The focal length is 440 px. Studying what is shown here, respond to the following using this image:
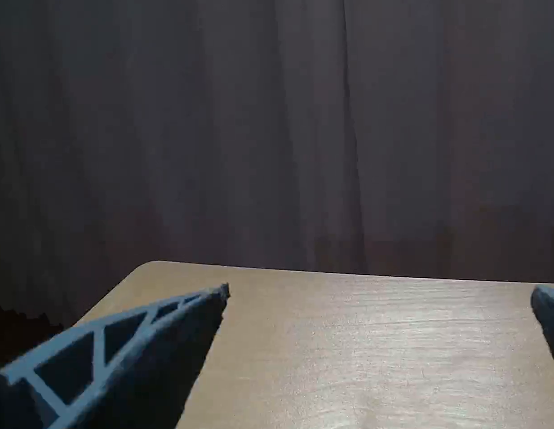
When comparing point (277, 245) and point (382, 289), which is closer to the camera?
point (382, 289)

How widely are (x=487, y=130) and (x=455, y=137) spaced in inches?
2.55

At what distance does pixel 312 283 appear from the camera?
414mm

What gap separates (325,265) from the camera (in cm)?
109.8

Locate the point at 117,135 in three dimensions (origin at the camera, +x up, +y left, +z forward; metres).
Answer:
(0.193, 0.401, 1.149)

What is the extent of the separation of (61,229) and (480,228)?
119.6 cm

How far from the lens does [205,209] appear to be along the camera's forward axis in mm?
1150

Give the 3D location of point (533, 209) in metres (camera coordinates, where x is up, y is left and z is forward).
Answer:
(0.003, -0.532, 0.832)

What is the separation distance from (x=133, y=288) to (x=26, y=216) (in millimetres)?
1175

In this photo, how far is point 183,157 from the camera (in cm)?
110.2

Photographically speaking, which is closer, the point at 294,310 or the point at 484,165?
the point at 294,310

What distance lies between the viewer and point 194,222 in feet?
3.879

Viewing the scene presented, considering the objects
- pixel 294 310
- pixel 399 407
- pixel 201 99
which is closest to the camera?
pixel 399 407

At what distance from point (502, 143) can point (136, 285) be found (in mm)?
700

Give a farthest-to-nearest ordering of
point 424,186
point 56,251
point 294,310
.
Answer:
point 56,251 → point 424,186 → point 294,310

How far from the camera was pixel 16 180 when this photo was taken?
1.387m

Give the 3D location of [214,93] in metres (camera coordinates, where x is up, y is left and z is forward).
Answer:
(0.264, 0.144, 0.991)

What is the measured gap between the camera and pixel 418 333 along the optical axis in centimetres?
32.8

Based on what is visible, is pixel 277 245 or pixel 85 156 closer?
pixel 277 245

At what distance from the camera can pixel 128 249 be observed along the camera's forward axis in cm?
132.2

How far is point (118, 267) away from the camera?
137.9cm

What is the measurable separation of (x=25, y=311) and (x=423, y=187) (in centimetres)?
154.6

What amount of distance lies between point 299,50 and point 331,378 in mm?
719
